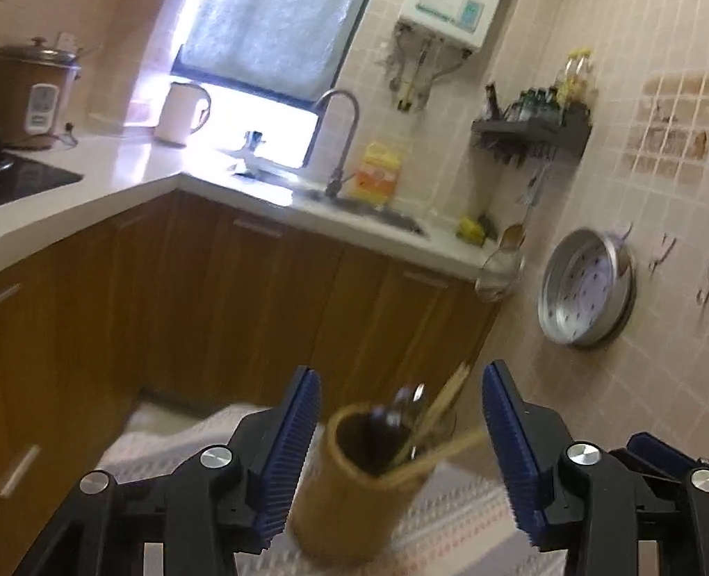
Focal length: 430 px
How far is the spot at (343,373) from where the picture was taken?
about 52.5 in

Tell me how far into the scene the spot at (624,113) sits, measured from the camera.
about 33.1 in

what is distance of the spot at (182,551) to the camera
about 2.2 in

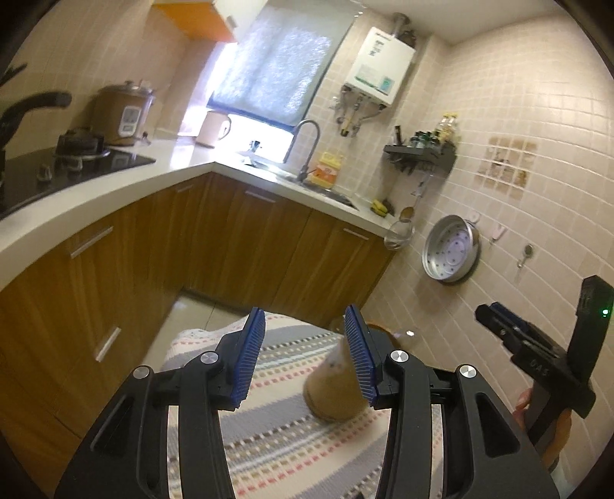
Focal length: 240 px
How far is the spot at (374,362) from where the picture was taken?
about 3.1 in

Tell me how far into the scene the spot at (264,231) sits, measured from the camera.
about 44.2 in

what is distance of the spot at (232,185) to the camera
about 39.8 in

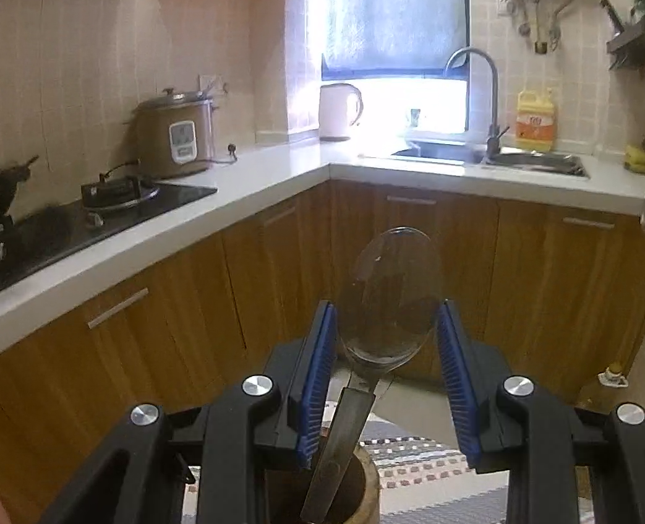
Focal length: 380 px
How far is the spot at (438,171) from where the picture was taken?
about 38.5 in

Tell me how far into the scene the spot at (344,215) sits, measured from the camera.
about 46.0 in

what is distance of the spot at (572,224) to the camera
about 32.1 in

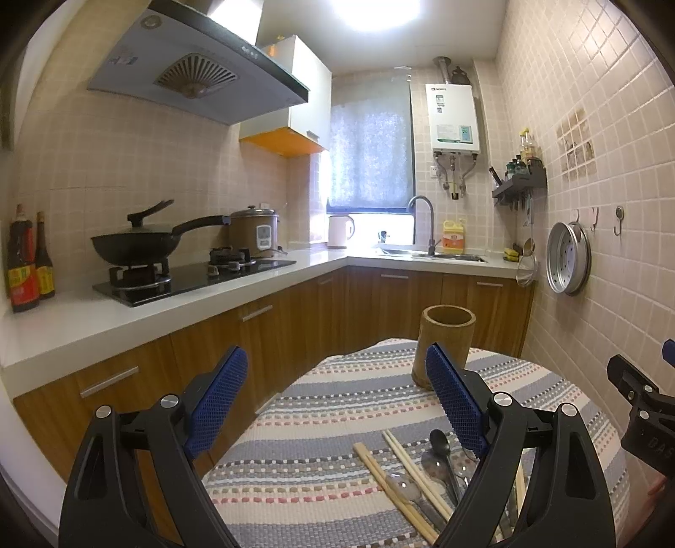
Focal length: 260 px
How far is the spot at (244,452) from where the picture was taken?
about 9.8 in

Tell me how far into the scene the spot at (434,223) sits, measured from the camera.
about 67.3 in

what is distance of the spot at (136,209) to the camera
about 31.2 in

